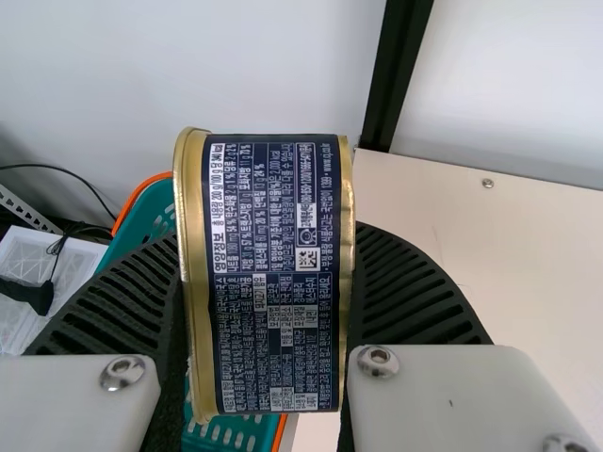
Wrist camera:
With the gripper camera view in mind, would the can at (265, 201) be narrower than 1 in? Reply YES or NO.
NO
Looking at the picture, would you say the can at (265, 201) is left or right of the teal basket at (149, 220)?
right
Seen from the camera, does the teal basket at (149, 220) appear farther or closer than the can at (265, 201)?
farther
